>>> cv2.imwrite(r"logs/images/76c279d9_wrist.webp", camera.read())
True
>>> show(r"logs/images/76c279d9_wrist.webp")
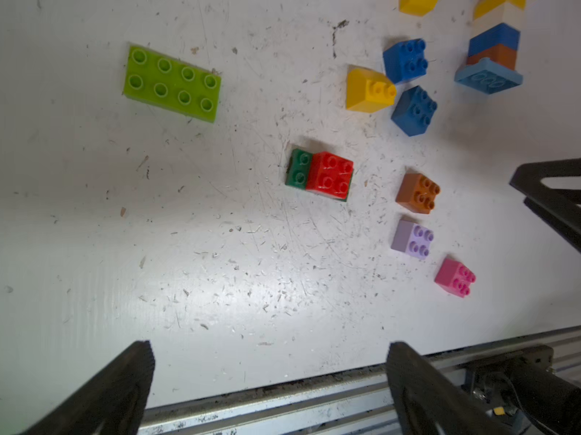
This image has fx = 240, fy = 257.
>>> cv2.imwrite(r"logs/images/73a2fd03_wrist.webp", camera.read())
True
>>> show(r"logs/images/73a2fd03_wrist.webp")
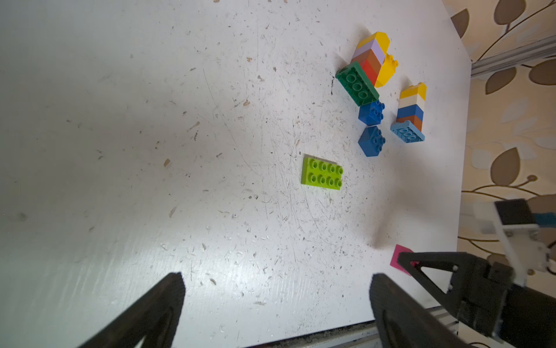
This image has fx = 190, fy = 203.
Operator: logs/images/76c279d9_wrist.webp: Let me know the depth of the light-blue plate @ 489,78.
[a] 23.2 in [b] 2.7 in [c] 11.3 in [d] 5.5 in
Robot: c
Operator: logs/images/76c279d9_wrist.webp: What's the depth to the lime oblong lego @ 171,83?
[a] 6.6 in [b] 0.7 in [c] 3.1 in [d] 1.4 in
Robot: a
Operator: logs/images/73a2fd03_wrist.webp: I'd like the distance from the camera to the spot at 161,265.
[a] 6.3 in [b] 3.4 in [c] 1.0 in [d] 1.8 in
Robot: a
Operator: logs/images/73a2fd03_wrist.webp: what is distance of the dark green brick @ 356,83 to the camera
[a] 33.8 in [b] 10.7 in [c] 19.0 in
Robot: b
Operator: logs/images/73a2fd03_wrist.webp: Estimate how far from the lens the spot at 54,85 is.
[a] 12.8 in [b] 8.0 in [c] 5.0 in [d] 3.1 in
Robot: c
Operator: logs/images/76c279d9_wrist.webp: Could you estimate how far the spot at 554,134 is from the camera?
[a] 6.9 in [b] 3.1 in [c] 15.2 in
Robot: c
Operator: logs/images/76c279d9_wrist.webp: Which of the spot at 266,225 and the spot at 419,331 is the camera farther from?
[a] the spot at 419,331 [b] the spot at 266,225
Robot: a
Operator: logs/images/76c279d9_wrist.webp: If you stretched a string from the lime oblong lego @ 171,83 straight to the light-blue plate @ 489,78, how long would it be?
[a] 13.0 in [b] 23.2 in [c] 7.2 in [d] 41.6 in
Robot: a
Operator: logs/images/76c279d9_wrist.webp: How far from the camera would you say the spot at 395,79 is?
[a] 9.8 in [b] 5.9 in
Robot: a
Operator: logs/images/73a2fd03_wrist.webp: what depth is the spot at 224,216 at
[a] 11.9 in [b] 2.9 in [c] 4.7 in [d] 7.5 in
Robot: d
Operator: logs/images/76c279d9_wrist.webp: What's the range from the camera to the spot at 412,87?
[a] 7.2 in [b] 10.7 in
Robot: b
